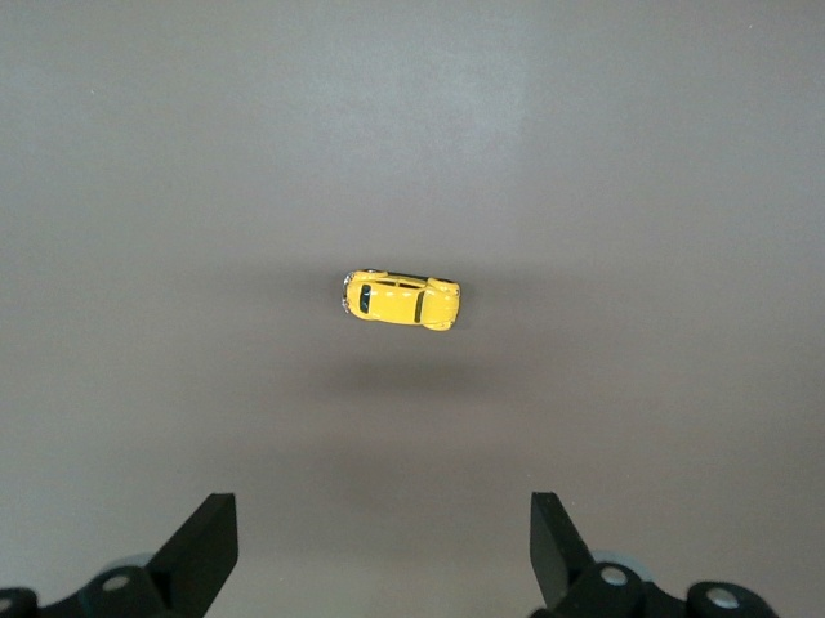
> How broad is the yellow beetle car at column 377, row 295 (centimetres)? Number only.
4.6
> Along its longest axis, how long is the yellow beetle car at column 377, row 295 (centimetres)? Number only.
10.5
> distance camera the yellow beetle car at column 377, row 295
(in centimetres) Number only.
44.6
